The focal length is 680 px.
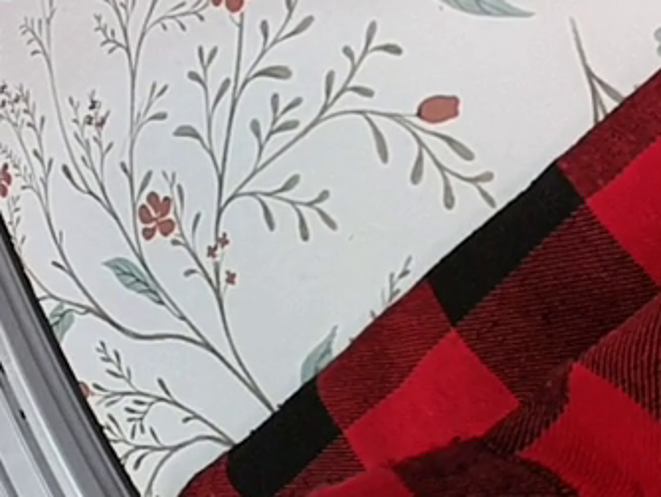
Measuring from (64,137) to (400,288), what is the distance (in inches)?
5.62

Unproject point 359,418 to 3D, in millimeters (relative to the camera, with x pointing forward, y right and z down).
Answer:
(160, 7, 41)

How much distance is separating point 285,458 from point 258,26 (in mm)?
123

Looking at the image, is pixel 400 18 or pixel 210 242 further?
pixel 210 242

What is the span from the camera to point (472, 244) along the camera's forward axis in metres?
0.153

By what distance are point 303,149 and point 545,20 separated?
73 mm

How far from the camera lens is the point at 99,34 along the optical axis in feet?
0.751

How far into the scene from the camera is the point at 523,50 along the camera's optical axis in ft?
0.511

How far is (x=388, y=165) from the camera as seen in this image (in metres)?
0.172

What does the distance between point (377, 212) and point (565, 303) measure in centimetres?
5.7

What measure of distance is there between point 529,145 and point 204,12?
11.3cm

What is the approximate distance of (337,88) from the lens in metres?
0.180

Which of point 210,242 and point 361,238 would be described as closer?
point 361,238

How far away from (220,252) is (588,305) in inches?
4.23

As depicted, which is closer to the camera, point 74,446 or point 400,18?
point 400,18

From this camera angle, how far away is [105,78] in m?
0.225

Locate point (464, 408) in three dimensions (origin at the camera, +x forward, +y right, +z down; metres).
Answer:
(0.147, 0.030, 0.036)

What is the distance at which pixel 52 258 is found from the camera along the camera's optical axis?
0.234 m

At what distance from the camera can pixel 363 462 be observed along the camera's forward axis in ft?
0.513

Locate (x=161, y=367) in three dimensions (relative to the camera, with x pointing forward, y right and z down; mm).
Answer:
(205, -53, 37)

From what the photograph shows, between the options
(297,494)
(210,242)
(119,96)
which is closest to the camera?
(297,494)

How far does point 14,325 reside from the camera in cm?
24.5

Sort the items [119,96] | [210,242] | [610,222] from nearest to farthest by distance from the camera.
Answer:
[610,222], [210,242], [119,96]
